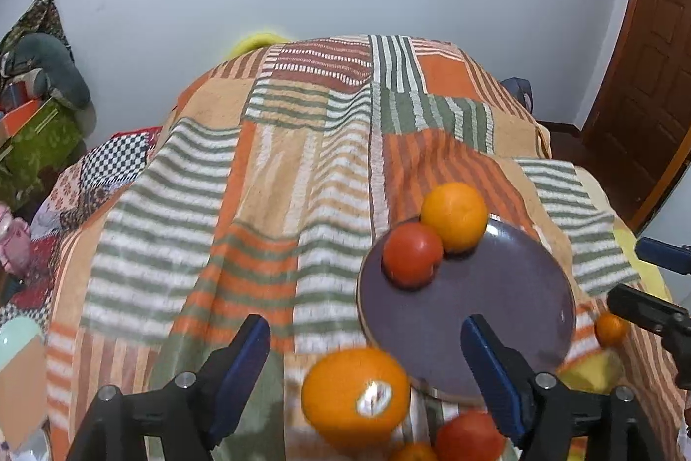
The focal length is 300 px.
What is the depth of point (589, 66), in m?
1.37
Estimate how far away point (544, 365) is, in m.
0.19
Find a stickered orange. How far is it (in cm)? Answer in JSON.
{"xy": [355, 396], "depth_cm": 14.5}
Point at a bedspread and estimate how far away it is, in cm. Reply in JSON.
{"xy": [277, 197], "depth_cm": 30.8}
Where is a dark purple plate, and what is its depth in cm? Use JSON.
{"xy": [493, 310], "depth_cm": 23.8}
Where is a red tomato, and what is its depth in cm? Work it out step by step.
Position in the image: (411, 252)
Endpoints: (395, 286), (426, 225)
Size in pixels = √((426 − 395)² + (286 − 225)²) = 68 px
Real size ≈ 5.4 cm
Depth = focal length × real size ÷ size in pixels = 300 × 5.4 ÷ 68 = 23.8 cm
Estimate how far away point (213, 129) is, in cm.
35.1
